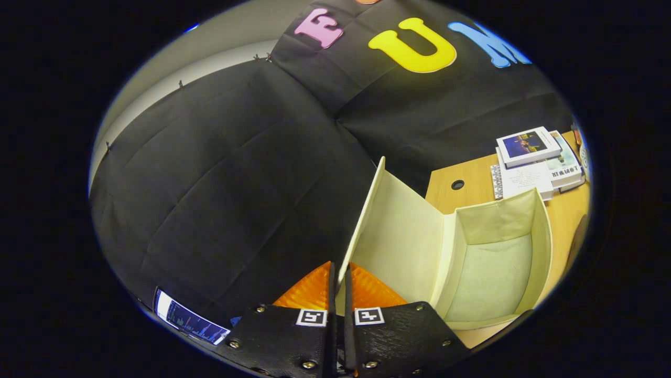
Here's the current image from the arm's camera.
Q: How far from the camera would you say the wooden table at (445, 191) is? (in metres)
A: 0.613 metres
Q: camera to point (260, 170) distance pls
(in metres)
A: 0.594 metres
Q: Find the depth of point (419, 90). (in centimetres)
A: 53.3 centimetres
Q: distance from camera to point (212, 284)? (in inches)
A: 15.2 inches
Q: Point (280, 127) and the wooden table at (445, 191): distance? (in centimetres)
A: 76.4 centimetres
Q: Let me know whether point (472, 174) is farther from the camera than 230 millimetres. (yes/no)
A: Yes
